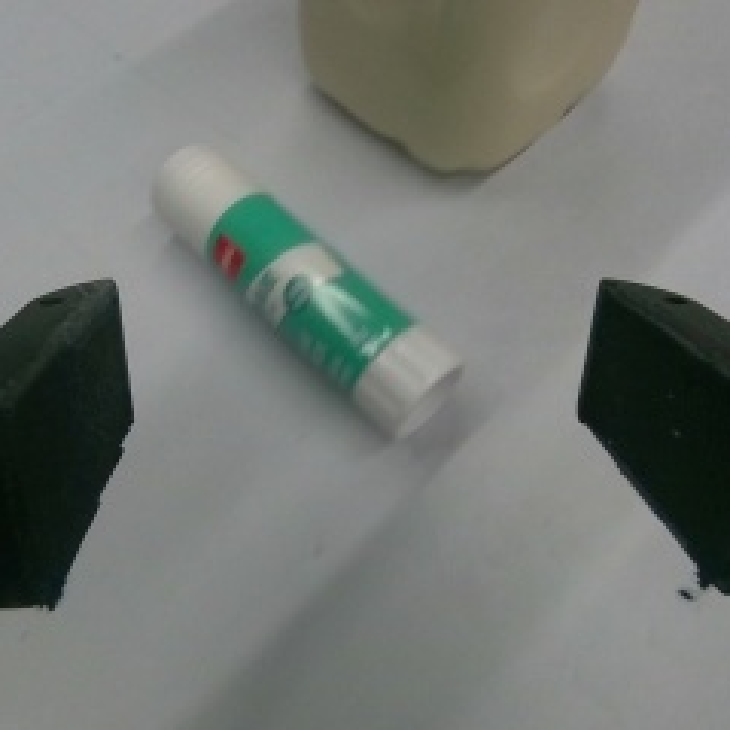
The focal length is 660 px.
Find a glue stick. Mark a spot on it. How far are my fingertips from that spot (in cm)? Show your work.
Where the fingertips would meet: at (352, 337), depth ≈ 10.8 cm
Glue stick: at (311, 287), depth ≈ 16.1 cm
Forward = object depth - fingertip depth = 16.1 - 10.8 = 5.3 cm
Right of the fingertips ≈ -0.8 cm
Down from the fingertips ≈ -1.5 cm
Total distance = √(forward² + right² + down²) = √(5.3² + (-0.8)² + (-1.5)²) = 5.6 cm
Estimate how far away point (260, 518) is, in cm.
16.2
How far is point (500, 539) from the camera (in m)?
0.157
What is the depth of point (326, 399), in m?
0.175
